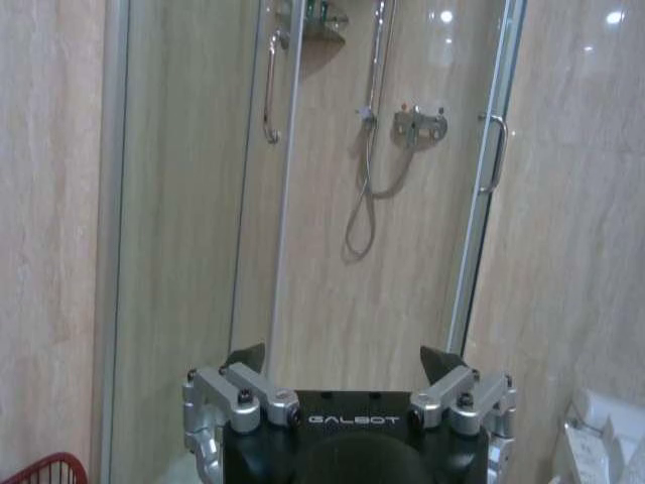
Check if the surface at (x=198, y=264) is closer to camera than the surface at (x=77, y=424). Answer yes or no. No
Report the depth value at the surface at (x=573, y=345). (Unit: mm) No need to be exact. 1031 millimeters
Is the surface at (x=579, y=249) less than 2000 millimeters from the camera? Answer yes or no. Yes
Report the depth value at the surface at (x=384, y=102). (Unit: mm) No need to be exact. 1216 millimeters
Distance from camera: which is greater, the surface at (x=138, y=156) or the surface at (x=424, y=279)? The surface at (x=424, y=279)
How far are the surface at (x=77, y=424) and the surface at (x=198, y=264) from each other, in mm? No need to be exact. 389 millimeters
